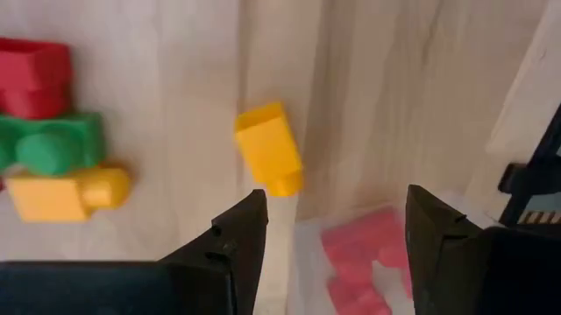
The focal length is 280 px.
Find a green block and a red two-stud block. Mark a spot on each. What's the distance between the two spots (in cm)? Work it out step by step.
Green block: pixel (57, 145), depth: about 15.6 cm
Red two-stud block: pixel (36, 66), depth: about 14.2 cm
Difference across the image: about 3.9 cm
Depth difference = 15.6 - 14.2 = 1.4 cm
Distance = sqrt(difference across the image^2 + depth difference^2) = sqrt(3.9^2 + 1.4^2) = 4.1 cm
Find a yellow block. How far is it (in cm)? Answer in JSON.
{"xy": [53, 199], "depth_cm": 17.3}
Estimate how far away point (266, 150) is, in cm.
17.0
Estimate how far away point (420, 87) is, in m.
0.192
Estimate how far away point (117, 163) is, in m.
0.200
